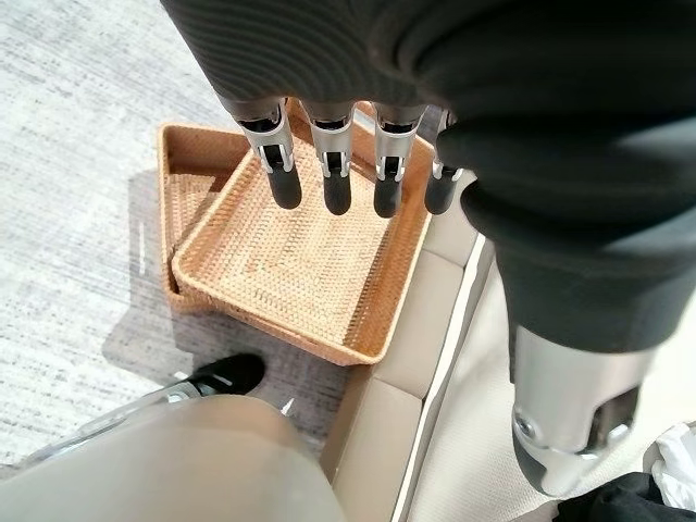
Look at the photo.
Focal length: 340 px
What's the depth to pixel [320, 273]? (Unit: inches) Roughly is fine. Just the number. 23
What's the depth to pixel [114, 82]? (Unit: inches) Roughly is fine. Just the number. 25
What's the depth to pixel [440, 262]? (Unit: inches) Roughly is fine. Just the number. 21
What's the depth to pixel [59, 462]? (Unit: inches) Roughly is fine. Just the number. 5
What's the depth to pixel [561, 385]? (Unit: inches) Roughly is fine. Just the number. 3
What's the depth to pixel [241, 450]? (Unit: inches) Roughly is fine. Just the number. 6
